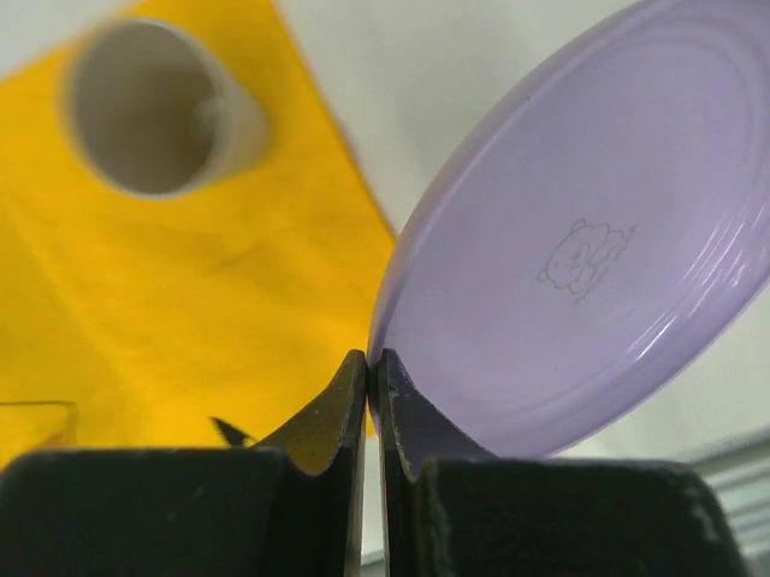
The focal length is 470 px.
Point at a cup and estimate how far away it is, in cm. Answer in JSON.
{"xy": [161, 120], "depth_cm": 31.3}
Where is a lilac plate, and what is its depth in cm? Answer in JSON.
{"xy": [586, 243], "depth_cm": 17.5}
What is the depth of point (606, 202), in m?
0.17
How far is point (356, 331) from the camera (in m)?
0.39
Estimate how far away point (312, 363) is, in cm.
39.3
